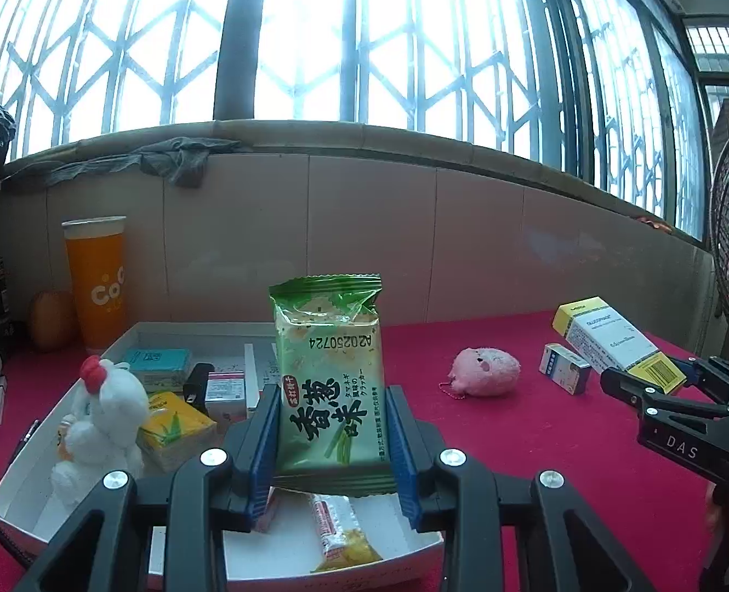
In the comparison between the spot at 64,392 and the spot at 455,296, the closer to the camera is the spot at 64,392.
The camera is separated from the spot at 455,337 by 48.9cm.
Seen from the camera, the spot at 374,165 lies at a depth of 45.4cm.
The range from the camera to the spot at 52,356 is 28.3cm.
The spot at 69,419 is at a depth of 13.4cm.
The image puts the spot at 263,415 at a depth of 9.6cm.
